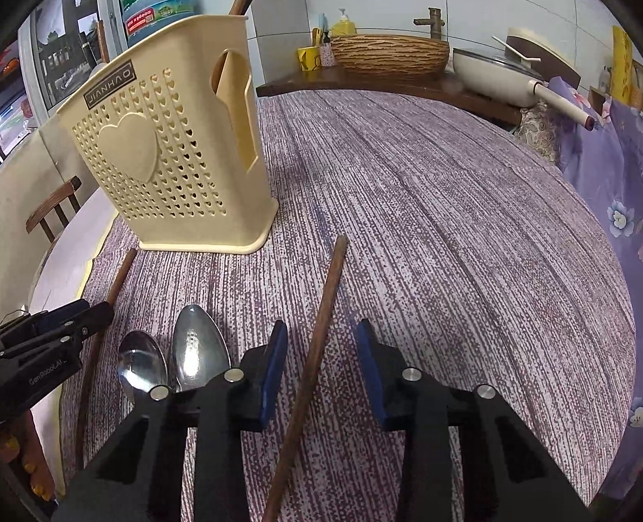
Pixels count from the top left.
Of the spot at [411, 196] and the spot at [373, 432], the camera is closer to the spot at [373, 432].
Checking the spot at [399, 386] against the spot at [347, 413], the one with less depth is the spot at [399, 386].
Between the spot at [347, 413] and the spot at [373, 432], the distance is 1.6 centimetres.
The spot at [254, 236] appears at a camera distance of 17.6 centimetres.
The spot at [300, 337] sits 13.4 centimetres from the camera.
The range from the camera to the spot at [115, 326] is 14.4 centimetres.
